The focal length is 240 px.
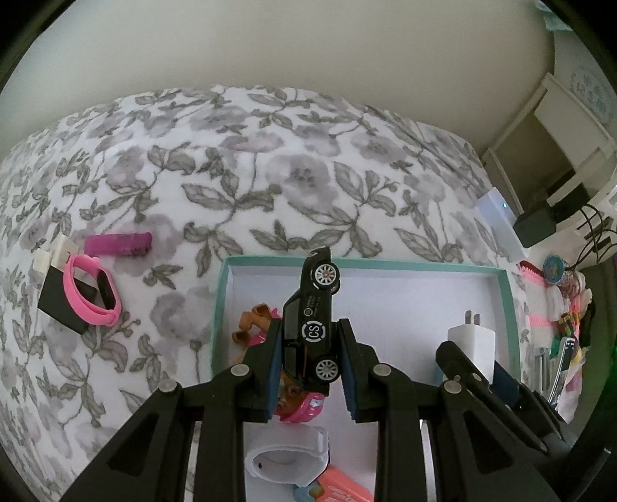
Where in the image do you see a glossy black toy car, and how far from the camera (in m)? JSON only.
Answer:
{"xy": [311, 328], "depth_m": 0.104}

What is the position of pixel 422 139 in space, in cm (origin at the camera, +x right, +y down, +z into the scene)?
(18.8, -20.5, 31.5)

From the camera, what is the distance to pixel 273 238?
0.20m

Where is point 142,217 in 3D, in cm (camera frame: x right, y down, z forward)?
(-15.6, -4.5, 18.3)

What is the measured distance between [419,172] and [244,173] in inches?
8.75

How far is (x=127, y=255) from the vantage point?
6.65 inches

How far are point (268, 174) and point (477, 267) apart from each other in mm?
233

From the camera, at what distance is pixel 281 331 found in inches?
4.36

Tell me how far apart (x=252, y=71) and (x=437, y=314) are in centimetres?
44.3

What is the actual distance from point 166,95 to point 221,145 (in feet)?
0.65

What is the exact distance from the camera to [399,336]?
185mm

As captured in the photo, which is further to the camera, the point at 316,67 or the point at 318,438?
the point at 316,67

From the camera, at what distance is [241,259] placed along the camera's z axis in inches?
6.26

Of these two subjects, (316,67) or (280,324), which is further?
(316,67)

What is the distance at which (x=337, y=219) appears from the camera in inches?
8.67

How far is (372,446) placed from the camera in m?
0.15

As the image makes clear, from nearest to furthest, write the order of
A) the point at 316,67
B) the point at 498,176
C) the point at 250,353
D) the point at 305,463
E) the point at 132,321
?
the point at 250,353 < the point at 305,463 < the point at 132,321 < the point at 316,67 < the point at 498,176

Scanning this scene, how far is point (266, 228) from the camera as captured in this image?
0.20 metres
